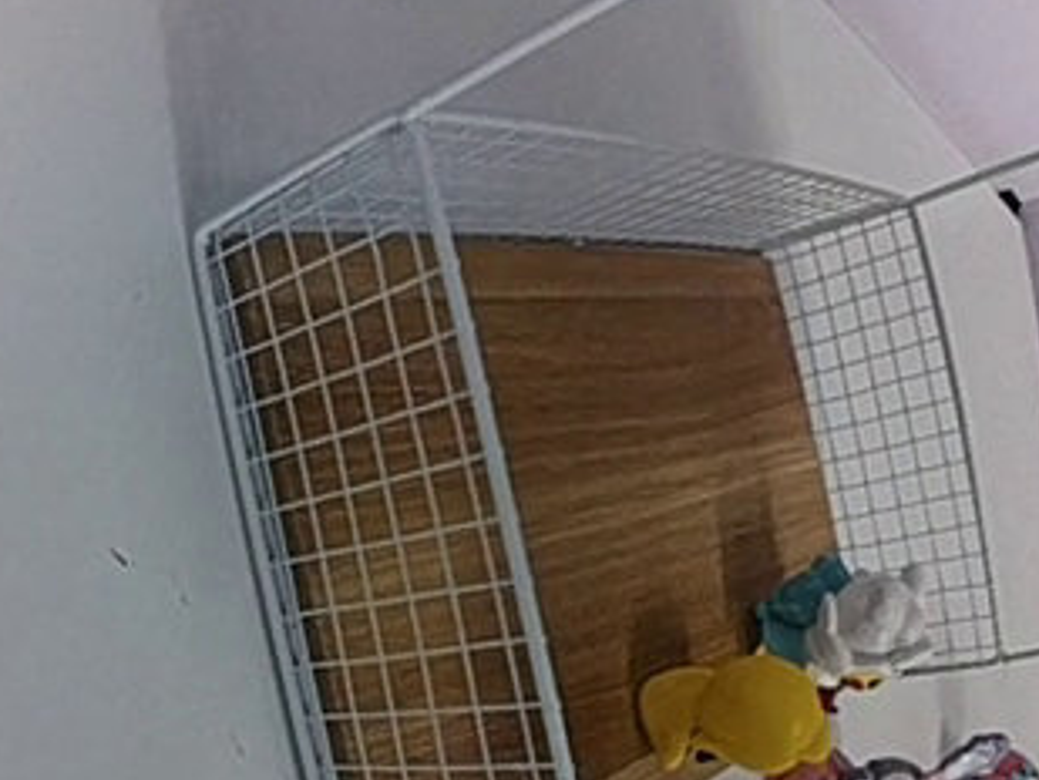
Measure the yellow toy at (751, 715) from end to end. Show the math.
True span ≈ 5.5 cm
Endpoints: (649, 737), (817, 702)
Span in pixels = √((817 − 649)² + (737 − 702)²) = 172 px
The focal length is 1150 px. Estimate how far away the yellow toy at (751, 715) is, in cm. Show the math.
Distance from the camera = focal length × true span / span in pixels = 1150 × 5.5 / 172 = 36.8 cm
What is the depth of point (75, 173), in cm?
26.4
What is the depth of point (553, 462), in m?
0.352
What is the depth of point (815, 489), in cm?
47.6
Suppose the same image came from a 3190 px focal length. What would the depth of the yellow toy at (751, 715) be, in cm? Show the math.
Distance from the camera = focal length × true span / span in pixels = 3190 × 5.5 / 172 = 102.0 cm
